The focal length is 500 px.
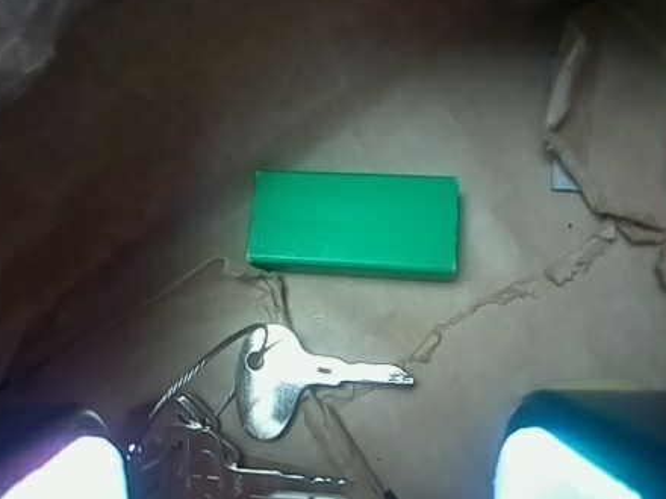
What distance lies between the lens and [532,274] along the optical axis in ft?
0.50

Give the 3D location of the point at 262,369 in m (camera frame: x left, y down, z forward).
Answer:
(0.021, 0.036, 0.149)

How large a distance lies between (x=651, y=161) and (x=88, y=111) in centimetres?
16.0

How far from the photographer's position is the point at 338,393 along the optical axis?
0.14 meters

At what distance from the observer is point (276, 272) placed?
15.6 centimetres

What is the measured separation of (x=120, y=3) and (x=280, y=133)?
0.07 metres

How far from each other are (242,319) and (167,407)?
0.04m

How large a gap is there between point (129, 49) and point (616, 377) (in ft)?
0.50

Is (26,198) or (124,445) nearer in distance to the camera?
(26,198)

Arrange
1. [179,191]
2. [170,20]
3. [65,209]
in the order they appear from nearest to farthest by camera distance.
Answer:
1. [170,20]
2. [65,209]
3. [179,191]

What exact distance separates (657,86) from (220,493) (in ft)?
0.60

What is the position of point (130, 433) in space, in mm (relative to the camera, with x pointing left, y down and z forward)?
(62, 57, 147)

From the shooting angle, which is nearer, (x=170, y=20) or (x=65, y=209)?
(x=170, y=20)

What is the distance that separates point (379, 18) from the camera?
151 mm

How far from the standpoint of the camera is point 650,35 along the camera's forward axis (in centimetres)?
15.9

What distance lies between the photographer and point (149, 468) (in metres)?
0.14

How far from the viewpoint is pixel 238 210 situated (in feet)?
0.53

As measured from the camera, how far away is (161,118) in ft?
0.46

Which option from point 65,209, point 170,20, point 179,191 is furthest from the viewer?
point 179,191

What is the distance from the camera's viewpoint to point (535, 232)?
154 millimetres

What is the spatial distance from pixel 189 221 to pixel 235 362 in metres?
0.05

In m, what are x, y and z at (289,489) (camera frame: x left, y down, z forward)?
(0.012, 0.068, 0.139)

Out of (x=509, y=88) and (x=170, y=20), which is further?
(x=509, y=88)
